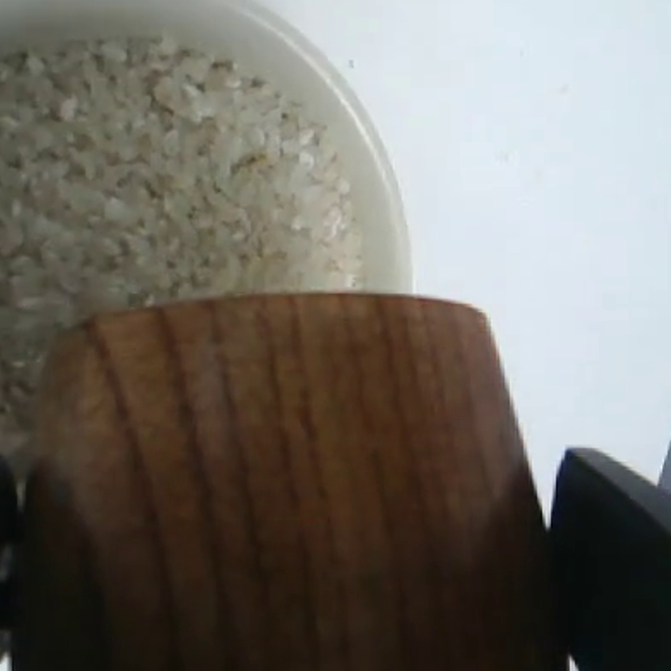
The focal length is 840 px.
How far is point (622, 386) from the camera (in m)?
0.33
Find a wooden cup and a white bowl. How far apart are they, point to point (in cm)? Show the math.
Wooden cup: at (285, 568), depth ~ 8.2 cm
White bowl: at (88, 0), depth ~ 14.5 cm
Offset across the image ~ 8.6 cm
Depth offset = 14.5 - 8.2 = 6.3 cm
Distance = sqrt(offset across the image**2 + depth offset**2) = sqrt(8.6**2 + 6.3**2) = 10.7 cm
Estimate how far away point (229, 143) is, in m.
0.17
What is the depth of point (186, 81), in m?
0.16
